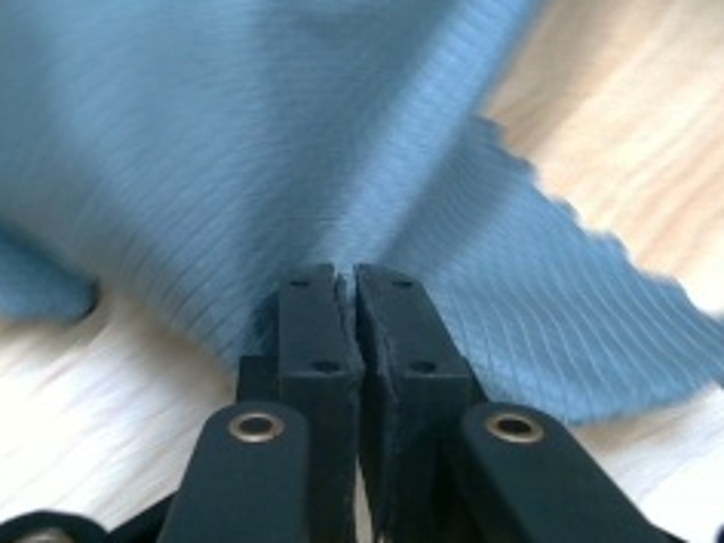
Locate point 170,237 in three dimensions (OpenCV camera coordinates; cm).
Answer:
(-2.9, -0.5, 9.9)

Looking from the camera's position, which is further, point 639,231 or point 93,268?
point 639,231

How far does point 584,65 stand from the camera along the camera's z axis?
0.17m

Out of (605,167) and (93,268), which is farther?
(605,167)

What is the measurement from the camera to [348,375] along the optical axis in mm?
76

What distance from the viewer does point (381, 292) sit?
0.10m

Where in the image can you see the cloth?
(213, 84)

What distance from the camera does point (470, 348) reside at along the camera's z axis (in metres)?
0.11

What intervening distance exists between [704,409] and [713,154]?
6.8cm

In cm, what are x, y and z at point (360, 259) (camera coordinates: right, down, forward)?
(-0.1, -0.2, 11.1)

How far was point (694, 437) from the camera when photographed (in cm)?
12.6

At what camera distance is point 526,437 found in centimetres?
7.0

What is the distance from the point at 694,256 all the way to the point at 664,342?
0.04m

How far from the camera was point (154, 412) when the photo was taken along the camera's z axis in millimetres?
123

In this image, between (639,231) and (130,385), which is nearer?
(130,385)

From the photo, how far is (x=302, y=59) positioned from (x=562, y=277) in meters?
0.07

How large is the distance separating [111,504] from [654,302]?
4.06 inches

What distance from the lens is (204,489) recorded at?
59 mm
